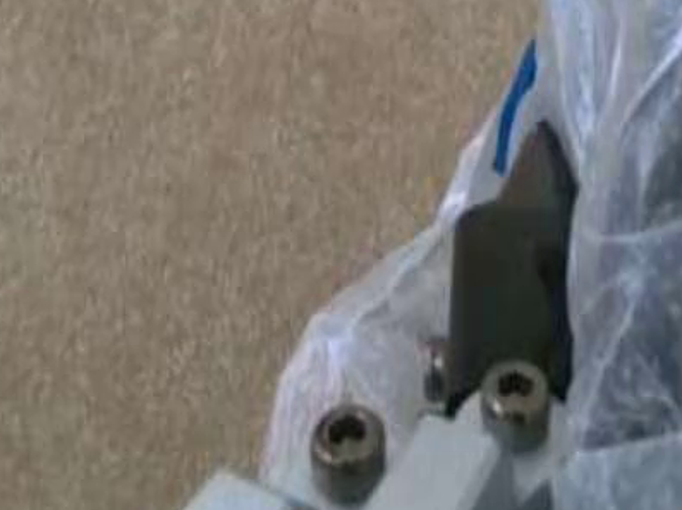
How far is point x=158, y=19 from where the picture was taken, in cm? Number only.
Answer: 43.7
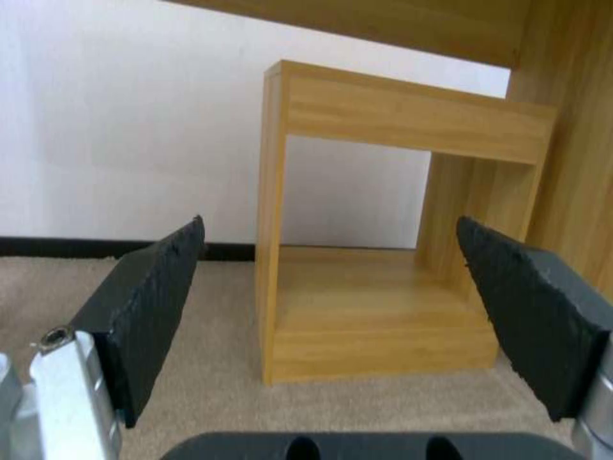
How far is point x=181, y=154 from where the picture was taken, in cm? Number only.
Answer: 91.1
